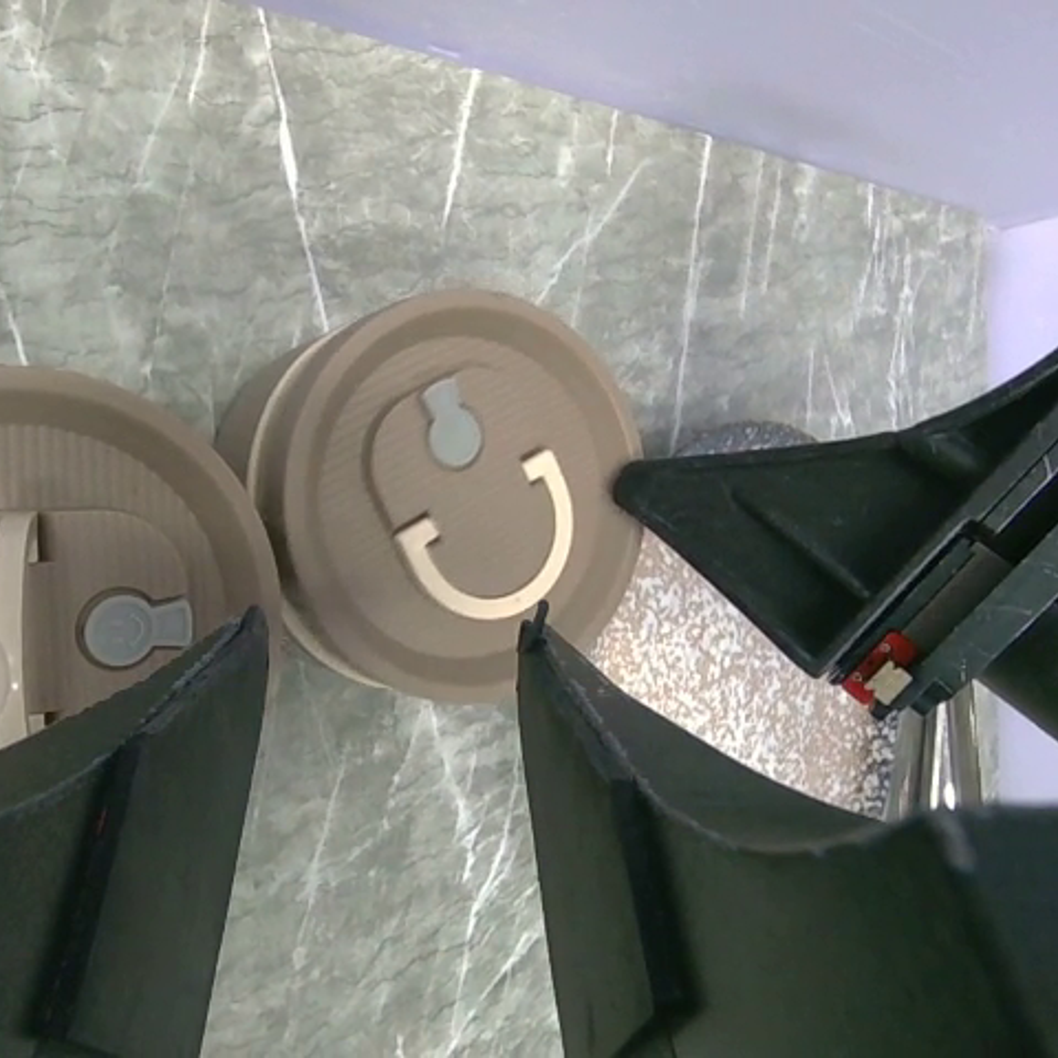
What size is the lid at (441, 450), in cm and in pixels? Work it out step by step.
True size ≈ 11.5 cm
Edge pixels: (401, 302), (508, 691)
Size in the image = √((508 - 401)² + (691 - 302)²) = 403 px
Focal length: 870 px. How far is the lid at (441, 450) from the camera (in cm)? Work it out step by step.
Distance from the camera = focal length · true size / size in the image = 870 · 11.5 / 403 = 24.8 cm
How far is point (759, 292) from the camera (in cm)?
44.9
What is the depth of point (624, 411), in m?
0.261
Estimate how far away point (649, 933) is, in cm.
6.4
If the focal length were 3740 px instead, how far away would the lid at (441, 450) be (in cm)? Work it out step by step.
Distance from the camera = focal length · true size / size in the image = 3740 · 11.5 / 403 = 106.7 cm
